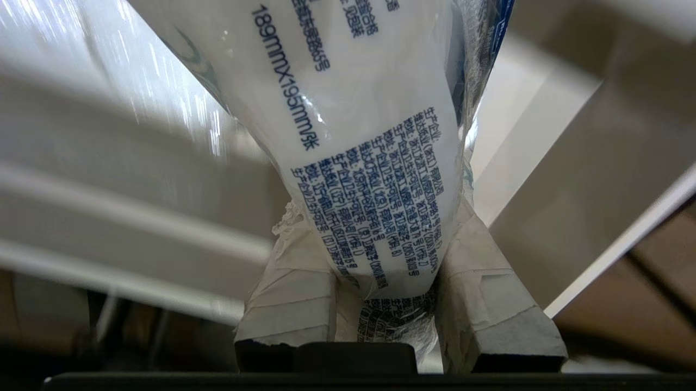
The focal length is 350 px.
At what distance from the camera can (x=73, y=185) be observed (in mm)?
265

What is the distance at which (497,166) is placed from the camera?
1.275 ft

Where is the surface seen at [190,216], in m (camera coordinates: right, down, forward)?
(-0.129, 0.016, 0.284)

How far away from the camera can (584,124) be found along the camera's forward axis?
34.9 centimetres

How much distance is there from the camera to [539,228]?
0.365 meters

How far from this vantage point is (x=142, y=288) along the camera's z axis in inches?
9.07

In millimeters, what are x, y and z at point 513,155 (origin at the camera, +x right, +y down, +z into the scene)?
(178, -46, 382)

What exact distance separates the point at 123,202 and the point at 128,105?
0.412 feet

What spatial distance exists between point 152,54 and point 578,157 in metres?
0.416

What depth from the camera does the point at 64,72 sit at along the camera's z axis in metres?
0.319

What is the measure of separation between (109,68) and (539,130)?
0.427 meters

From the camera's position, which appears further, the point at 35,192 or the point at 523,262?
the point at 523,262

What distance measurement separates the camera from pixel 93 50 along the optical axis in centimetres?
31.0

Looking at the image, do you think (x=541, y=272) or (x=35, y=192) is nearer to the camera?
(x=35, y=192)

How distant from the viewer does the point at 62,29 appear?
29.9 centimetres

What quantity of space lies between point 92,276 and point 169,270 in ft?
0.145

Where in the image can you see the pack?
(348, 108)
